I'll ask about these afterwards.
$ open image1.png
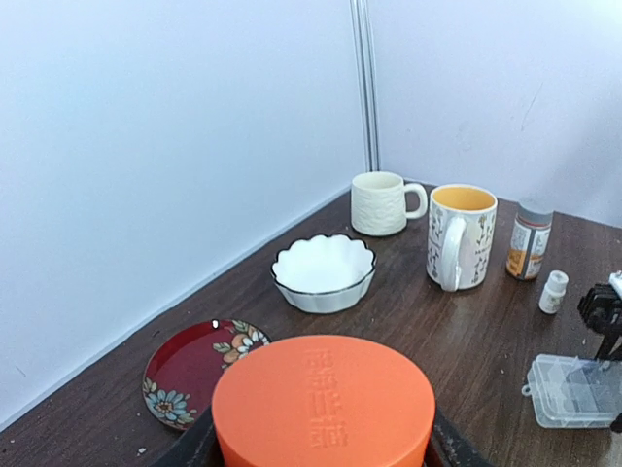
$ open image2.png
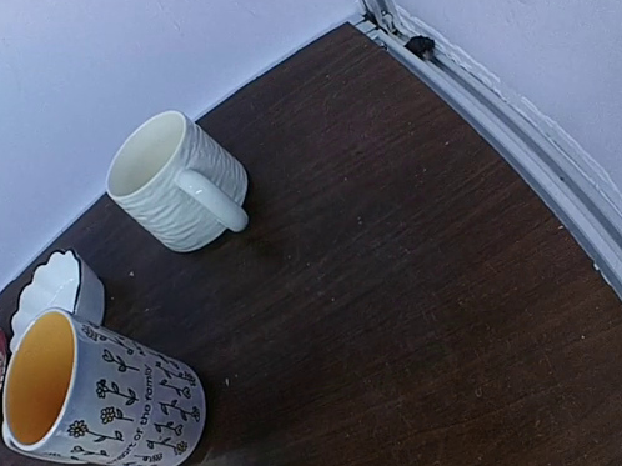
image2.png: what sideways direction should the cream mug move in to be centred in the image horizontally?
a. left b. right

b.

